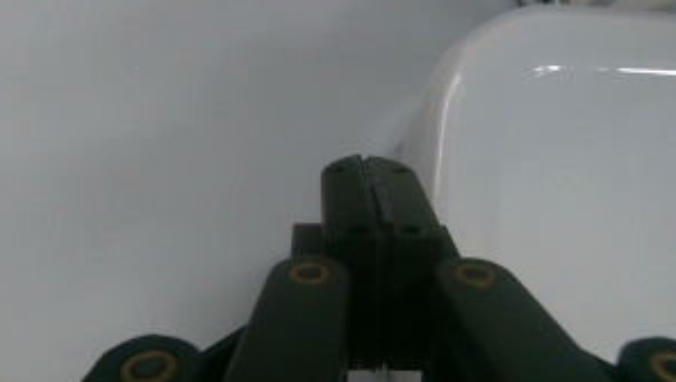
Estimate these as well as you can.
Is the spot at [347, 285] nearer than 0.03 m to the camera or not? no
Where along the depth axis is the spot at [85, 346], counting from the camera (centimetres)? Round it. 14 cm
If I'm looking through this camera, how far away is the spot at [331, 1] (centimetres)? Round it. 16 cm
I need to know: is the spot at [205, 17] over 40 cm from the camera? no
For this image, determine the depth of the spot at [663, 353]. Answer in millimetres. 62 mm
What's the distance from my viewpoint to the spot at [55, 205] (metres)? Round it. 0.14 m
